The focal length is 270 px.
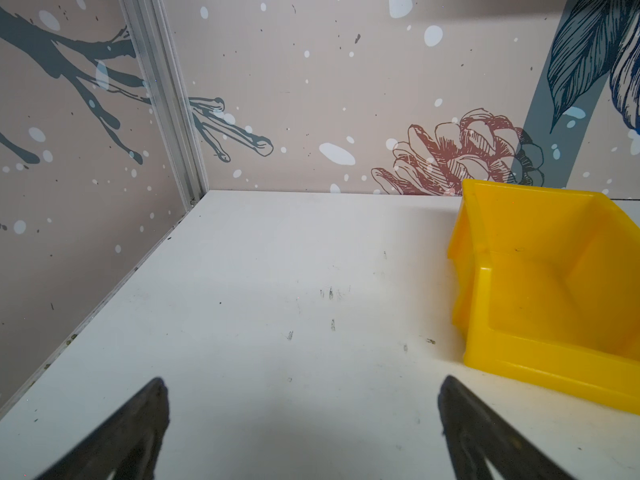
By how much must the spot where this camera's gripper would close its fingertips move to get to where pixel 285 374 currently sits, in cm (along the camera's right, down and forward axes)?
(-2.0, 5.1, 12.1)

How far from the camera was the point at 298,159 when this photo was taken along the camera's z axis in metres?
0.475

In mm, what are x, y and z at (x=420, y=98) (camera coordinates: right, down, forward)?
(150, -201, 415)

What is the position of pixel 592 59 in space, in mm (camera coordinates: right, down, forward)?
(360, -225, 380)

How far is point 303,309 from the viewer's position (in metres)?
0.267

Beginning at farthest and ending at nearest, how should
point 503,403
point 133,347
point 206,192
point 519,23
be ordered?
1. point 206,192
2. point 519,23
3. point 133,347
4. point 503,403

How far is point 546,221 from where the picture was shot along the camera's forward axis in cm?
29.1

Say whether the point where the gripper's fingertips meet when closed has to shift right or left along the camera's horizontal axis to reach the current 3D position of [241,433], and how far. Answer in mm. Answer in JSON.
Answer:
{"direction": "left", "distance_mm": 47}

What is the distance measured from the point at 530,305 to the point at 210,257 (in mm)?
339

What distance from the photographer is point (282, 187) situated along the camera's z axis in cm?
50.3

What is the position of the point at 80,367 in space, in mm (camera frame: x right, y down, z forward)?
(-204, 101, 216)

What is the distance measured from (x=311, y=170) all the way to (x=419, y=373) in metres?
0.353

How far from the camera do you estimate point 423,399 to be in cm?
20.2

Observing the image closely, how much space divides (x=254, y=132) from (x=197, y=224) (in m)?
0.180

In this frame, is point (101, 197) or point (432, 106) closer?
point (101, 197)

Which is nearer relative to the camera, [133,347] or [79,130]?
[133,347]

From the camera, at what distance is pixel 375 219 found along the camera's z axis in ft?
1.286

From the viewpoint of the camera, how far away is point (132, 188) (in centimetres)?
37.5

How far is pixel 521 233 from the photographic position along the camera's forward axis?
0.305m

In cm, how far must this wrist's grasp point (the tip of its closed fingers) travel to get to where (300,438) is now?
11.5

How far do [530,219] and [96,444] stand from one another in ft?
1.189

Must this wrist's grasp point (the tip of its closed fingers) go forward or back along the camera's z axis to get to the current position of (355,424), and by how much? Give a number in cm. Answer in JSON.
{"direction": "forward", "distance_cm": 9.4}

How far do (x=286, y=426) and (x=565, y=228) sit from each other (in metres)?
0.315

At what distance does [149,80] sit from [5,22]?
0.176 metres

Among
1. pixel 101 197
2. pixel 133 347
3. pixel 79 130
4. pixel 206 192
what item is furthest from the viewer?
pixel 206 192

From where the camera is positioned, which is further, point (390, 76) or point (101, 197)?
point (390, 76)

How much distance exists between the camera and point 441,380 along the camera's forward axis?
0.213 metres
